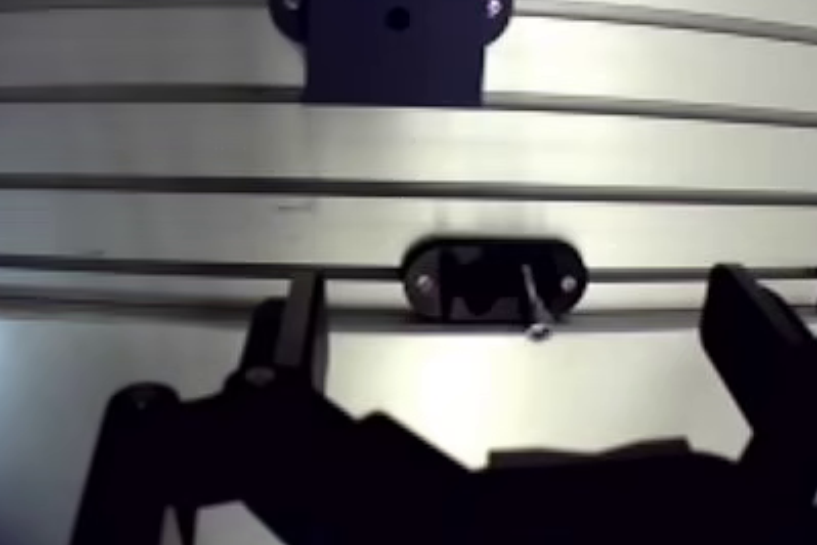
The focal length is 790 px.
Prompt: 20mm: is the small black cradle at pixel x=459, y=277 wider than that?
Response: yes

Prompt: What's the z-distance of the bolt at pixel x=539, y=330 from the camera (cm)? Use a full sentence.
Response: Looking through the camera, the bolt at pixel x=539, y=330 is about 42.7cm away.

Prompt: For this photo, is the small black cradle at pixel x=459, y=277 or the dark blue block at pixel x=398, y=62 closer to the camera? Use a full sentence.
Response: Looking at the small black cradle at pixel x=459, y=277 and the dark blue block at pixel x=398, y=62, the camera sits closer to the dark blue block.

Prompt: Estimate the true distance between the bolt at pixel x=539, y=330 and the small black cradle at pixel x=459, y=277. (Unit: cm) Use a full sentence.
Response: distance from the bolt at pixel x=539, y=330 to the small black cradle at pixel x=459, y=277 is roughly 5.5cm

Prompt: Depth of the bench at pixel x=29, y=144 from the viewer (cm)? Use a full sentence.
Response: The distance from the camera to the bench at pixel x=29, y=144 is 39.9cm.

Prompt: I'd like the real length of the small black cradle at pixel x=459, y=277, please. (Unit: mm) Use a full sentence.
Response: The longest visible dimension of the small black cradle at pixel x=459, y=277 is 105mm.

